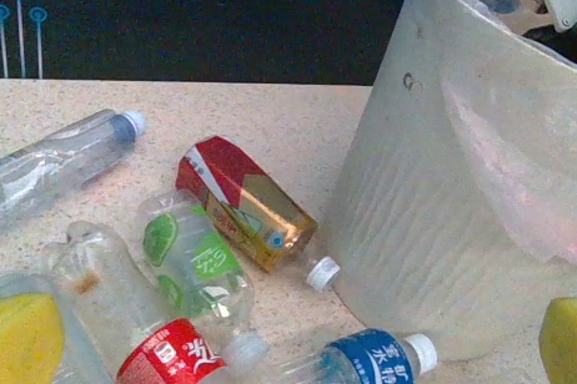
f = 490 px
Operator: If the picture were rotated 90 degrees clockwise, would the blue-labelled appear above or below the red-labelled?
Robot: Below.
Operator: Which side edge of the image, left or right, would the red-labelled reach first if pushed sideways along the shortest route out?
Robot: Left.
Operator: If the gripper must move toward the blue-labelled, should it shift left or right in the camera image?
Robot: Right.
